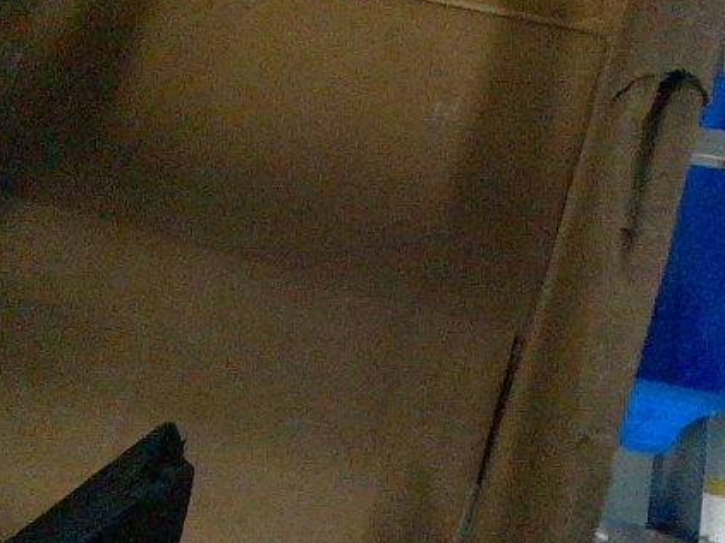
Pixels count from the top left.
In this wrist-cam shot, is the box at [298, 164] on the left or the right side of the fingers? left
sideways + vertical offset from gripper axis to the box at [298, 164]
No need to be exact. left 0.06 m, down 0.03 m
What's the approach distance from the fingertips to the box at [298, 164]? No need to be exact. 0.21 m
